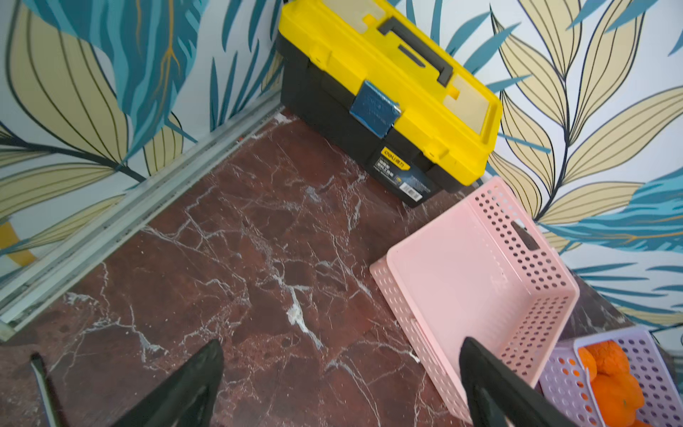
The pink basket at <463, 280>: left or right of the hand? right
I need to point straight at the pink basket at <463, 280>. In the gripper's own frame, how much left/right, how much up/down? right: 23.6 cm / down: 22.8 cm
